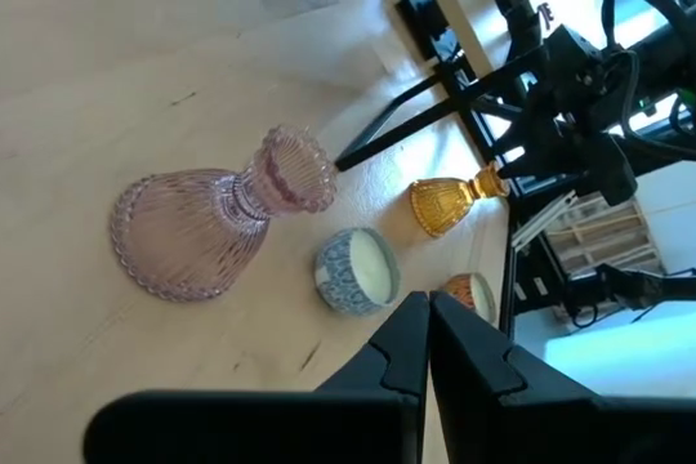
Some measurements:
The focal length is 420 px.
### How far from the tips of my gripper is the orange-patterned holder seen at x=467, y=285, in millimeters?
319 mm

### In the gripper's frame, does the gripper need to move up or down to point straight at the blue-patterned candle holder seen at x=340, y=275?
down

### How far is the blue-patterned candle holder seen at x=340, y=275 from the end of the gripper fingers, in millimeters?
165 mm

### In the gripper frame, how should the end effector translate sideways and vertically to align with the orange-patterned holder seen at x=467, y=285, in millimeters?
right: 70 mm, down: 134 mm

